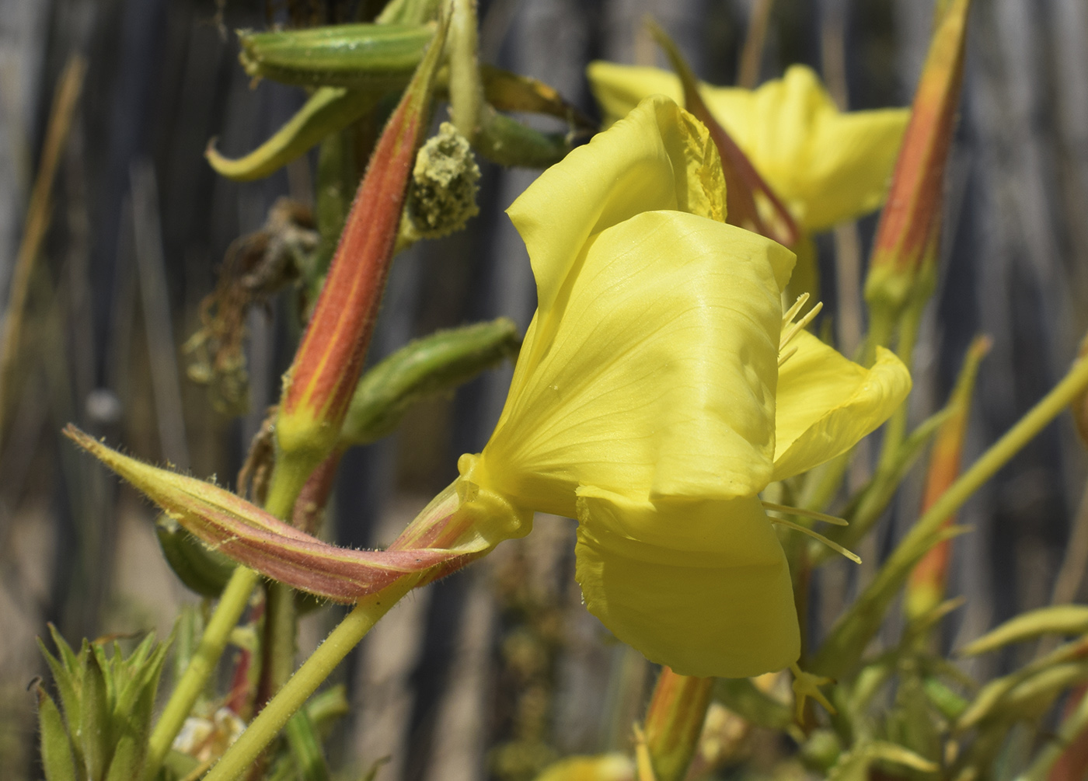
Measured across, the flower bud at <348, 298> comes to 0.7 centimetres.
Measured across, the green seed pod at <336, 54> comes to 0.7 centimetres.
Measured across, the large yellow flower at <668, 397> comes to 5.8 centimetres.
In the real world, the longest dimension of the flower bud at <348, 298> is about 6.0 centimetres.
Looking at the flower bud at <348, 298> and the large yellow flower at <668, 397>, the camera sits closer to the large yellow flower.
